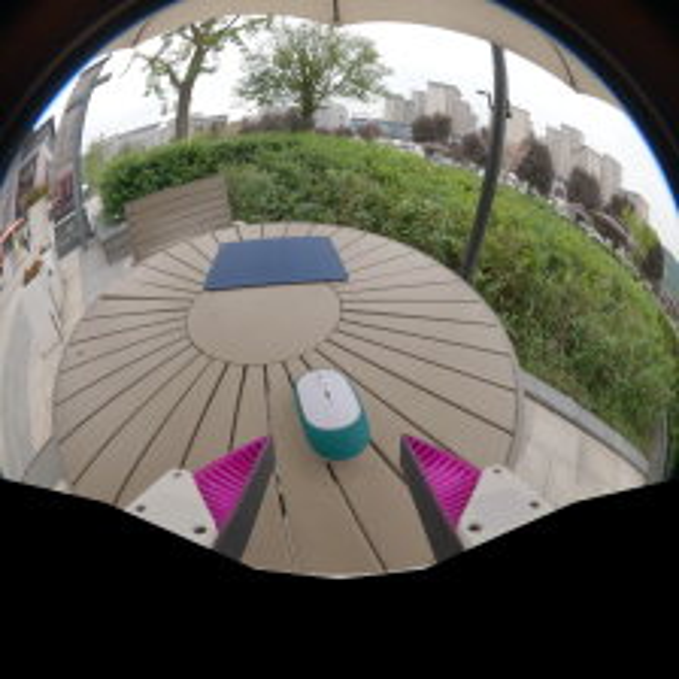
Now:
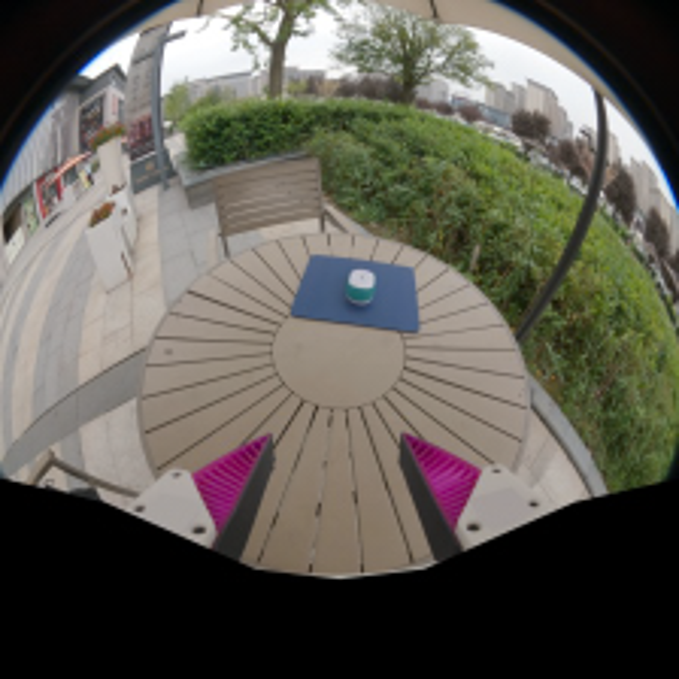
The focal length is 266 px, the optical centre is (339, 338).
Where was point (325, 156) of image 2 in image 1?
[231, 189]
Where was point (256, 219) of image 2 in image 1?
[167, 243]
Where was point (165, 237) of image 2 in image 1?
[88, 296]
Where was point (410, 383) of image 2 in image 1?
[355, 327]
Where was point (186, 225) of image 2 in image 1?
[106, 281]
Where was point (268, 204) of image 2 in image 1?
[178, 226]
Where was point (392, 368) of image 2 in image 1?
[328, 313]
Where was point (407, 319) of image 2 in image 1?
[333, 271]
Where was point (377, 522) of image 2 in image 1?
[375, 495]
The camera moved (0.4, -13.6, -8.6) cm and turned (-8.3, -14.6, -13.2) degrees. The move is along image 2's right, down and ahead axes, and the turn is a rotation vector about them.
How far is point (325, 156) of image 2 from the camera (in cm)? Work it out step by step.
Same point in image 1: (231, 189)
Lens distortion: too large to triangulate
Estimated depth ≈ 227.0 cm
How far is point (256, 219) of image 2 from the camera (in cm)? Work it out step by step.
Same point in image 1: (167, 243)
Lens distortion: too large to triangulate
Estimated depth ≈ 100.4 cm
